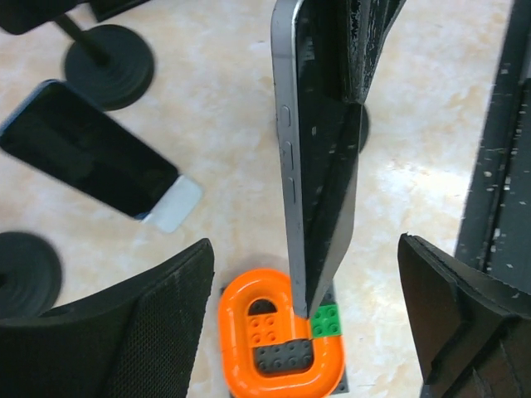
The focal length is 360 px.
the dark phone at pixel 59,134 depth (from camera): 29.2 cm
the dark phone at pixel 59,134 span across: 6.9 cm
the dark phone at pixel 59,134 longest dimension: 14.2 cm
